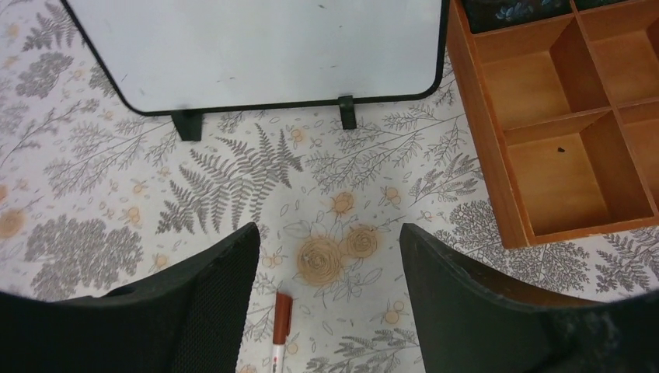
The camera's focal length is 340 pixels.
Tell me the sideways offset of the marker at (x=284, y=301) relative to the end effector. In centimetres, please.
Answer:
4.0 cm to the left
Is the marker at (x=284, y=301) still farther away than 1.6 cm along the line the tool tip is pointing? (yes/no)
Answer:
yes
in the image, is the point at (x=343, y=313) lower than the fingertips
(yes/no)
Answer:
yes
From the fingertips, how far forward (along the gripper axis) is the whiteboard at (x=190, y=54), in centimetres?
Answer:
approximately 18.7 cm
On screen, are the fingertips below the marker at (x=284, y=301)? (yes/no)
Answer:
no
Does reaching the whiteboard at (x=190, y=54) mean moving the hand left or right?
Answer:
left
